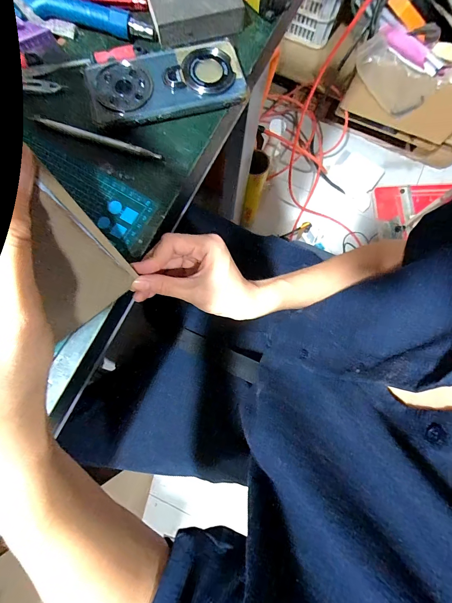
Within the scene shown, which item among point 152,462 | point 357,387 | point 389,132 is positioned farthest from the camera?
point 389,132

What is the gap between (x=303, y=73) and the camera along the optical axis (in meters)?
1.14

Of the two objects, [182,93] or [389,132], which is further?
[389,132]

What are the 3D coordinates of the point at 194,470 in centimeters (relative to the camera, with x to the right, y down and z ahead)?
(-4.9, 26.0, 45.2)

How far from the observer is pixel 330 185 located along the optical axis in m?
1.17

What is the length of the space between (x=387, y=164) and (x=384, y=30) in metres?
0.48

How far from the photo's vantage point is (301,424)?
9.94 inches

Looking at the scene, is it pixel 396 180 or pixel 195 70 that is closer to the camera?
pixel 195 70

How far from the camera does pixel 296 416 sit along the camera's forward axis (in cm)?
26.2

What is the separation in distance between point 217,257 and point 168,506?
964mm

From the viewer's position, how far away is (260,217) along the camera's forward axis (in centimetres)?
112.7

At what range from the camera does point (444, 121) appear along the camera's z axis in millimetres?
900

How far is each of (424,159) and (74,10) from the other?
130.0cm

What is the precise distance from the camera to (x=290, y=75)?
110.8 centimetres

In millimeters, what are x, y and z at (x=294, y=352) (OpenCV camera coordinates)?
(76, 57, 325)

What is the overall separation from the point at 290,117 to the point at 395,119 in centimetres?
39.8

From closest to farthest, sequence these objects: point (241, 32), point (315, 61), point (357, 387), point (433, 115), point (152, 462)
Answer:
1. point (357, 387)
2. point (241, 32)
3. point (152, 462)
4. point (433, 115)
5. point (315, 61)

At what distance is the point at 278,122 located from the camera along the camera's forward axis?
2.924 feet

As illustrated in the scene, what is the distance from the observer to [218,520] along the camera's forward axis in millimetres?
976

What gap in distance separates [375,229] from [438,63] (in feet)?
1.59

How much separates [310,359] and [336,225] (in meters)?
0.95

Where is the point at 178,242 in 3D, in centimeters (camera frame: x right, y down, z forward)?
(-4.4, -5.5, 27.2)

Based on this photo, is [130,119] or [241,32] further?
[241,32]
